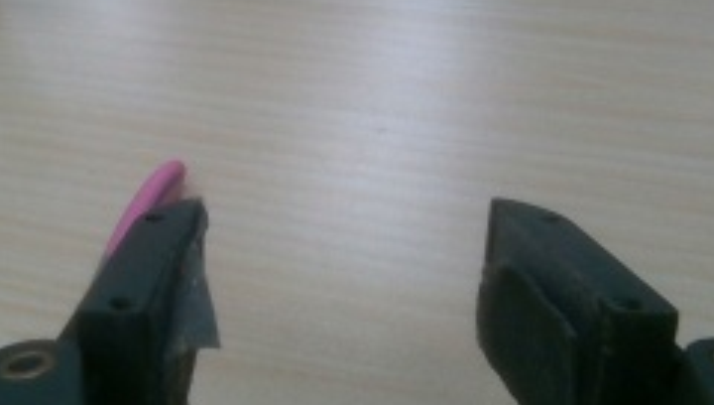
Tell me the distance between the camera and the spot at (55, 198). In cm, please. -> approx. 19.6 cm
What distance is the spot at (31, 64) from the camera at in cm? -> approx. 26.7 cm
Roughly how far is the spot at (343, 7) from the spot at (441, 87) in the actual scene in cm? -> approx. 9.0 cm
Tell me the distance from the viewpoint to the spot at (343, 7). In cm, please. -> approx. 31.9 cm
Report the point-to-point distance between the spot at (215, 28) and the spot at (400, 260). In cm, please. -> approx. 17.1 cm
